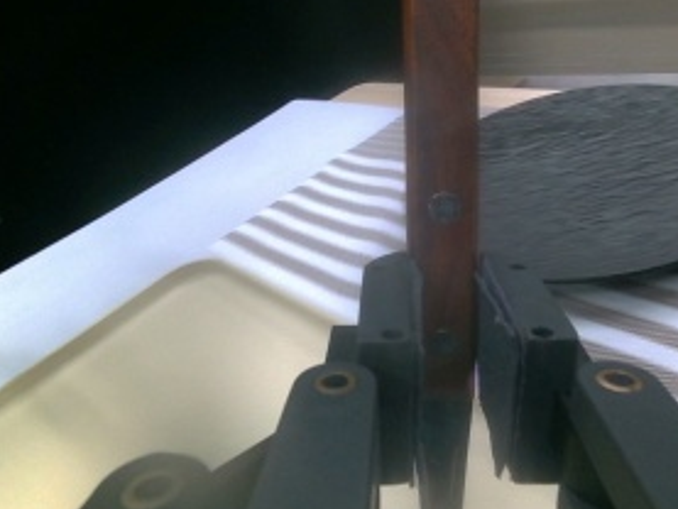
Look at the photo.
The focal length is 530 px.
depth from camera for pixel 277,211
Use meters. About 0.429 m.
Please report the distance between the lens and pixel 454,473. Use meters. Its depth is about 0.102 m.
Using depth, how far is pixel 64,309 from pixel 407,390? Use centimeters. About 40.0 cm, straight-line.
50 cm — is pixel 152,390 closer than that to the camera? Yes
